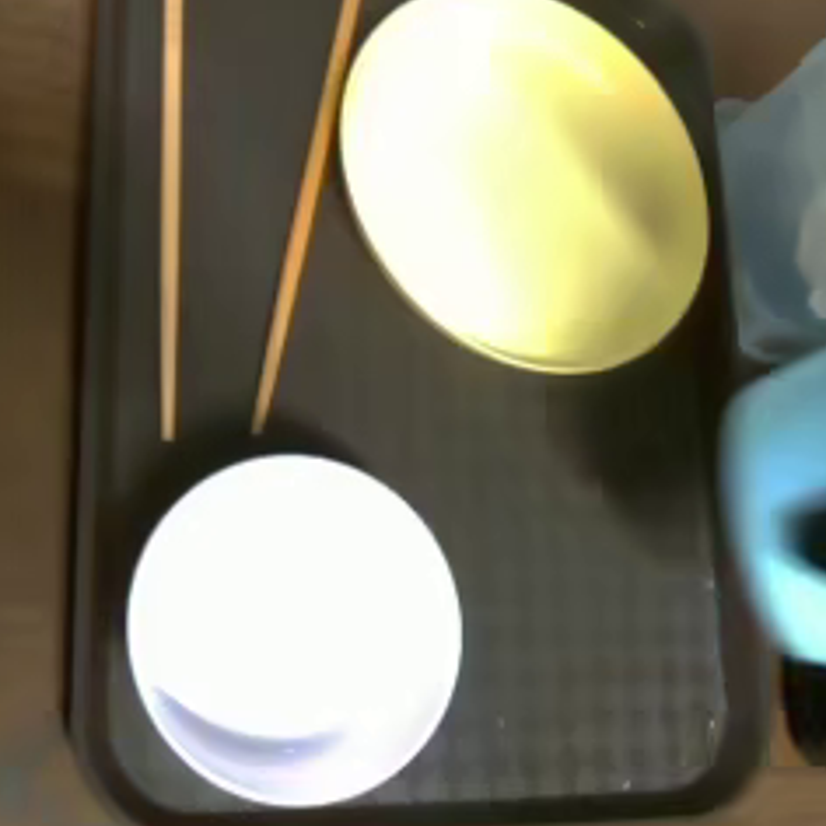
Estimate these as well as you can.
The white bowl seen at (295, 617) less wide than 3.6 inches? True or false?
false
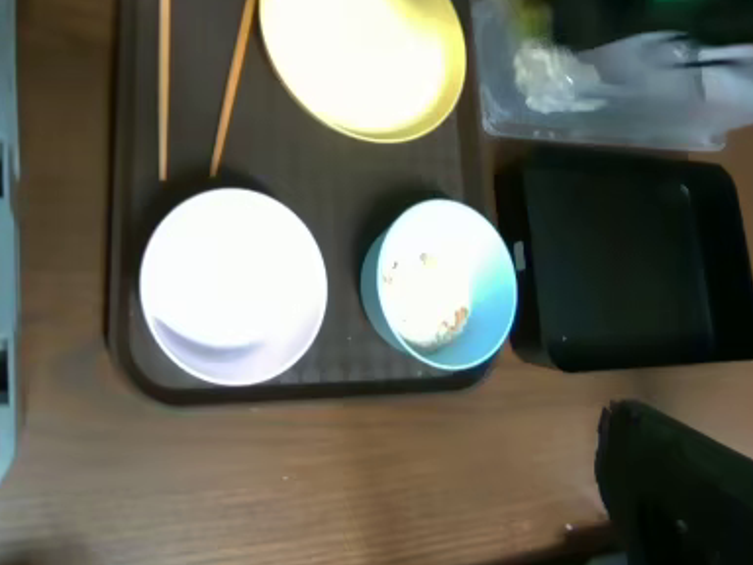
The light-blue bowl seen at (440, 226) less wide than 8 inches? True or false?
true
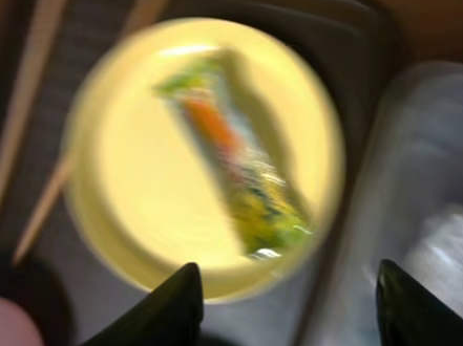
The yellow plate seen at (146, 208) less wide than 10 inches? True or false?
true
